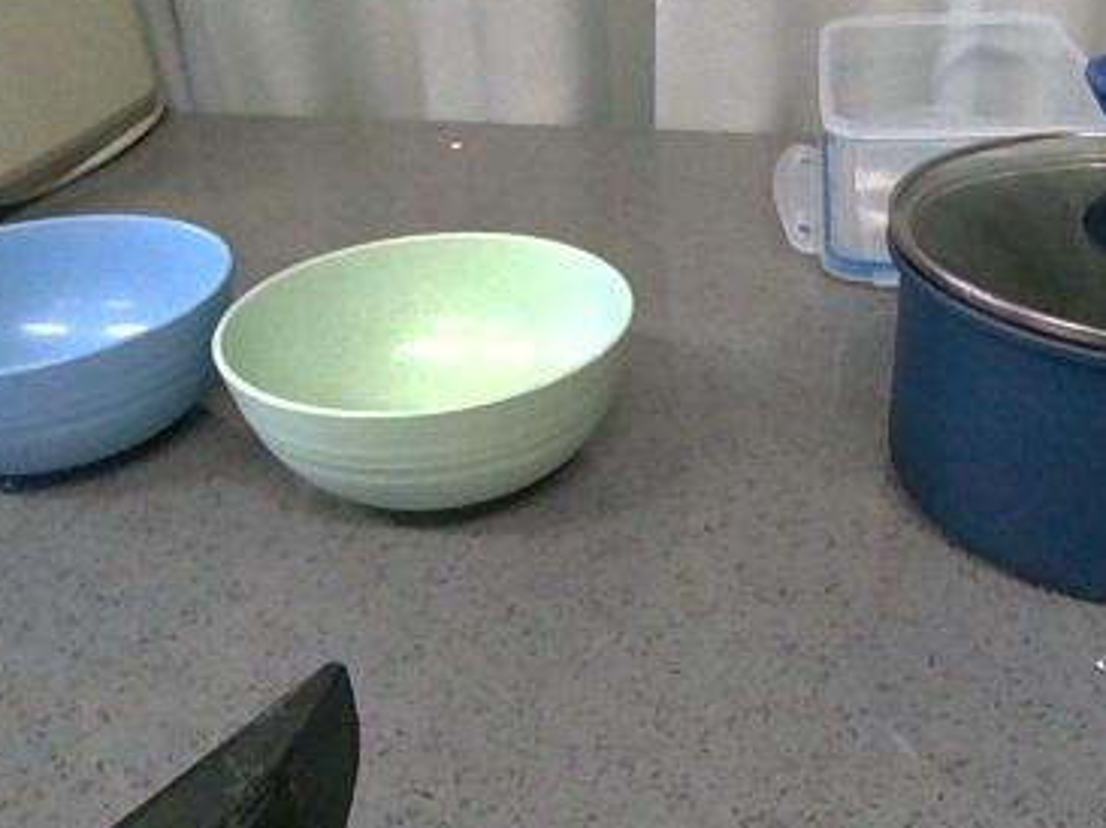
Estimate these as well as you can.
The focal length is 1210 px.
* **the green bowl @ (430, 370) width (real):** 12 centimeters.
